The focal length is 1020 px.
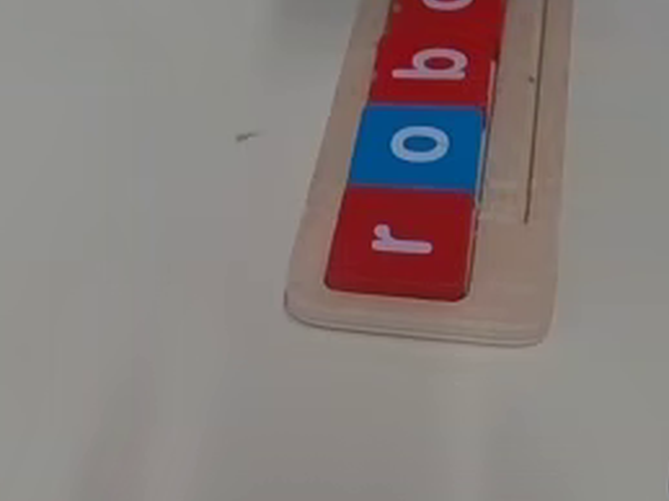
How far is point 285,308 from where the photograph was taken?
23.8 cm

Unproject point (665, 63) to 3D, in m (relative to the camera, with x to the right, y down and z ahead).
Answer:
(0.089, -0.050, 0.292)

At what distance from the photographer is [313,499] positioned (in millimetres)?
203

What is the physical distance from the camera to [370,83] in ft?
0.91

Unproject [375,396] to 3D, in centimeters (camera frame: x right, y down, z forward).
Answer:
(0.9, 3.2, 22.0)

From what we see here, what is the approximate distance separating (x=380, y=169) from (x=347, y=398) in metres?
0.06

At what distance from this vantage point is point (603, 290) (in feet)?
0.78

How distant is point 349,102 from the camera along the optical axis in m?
0.28

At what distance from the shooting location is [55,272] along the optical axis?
0.25m

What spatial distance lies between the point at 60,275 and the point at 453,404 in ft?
0.33

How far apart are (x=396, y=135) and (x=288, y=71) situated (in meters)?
0.05

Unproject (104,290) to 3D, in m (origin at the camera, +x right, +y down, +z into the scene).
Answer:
(-0.056, 0.010, 0.245)

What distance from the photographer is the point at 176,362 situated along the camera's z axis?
0.23m

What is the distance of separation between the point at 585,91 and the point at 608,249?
2.24 inches

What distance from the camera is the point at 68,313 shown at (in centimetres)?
24.1

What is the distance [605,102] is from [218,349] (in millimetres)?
126

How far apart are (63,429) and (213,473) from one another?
0.04 metres

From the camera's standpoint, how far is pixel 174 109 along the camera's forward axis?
0.29 meters
